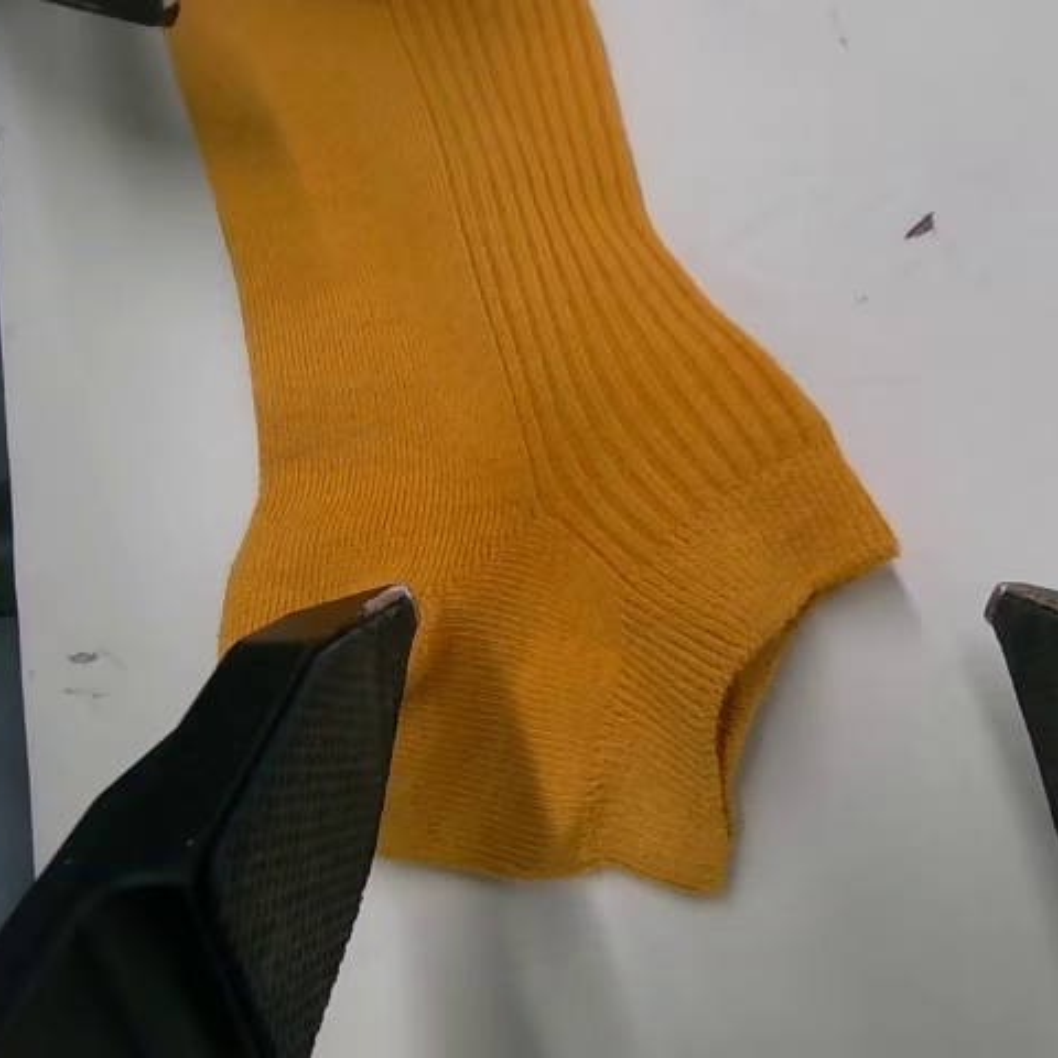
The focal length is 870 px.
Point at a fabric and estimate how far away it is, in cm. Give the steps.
Pixel: (514, 419)
Endpoints: (261, 462), (819, 415)
Span in the image = √((819 - 261)² + (462 - 415)²) = 560 px
True span ≈ 8.6 cm
Distance = focal length × true span / span in the image = 870 × 8.6 / 560 = 13.4 cm
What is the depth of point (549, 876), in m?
0.115
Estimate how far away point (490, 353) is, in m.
0.139
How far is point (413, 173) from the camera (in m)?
0.151
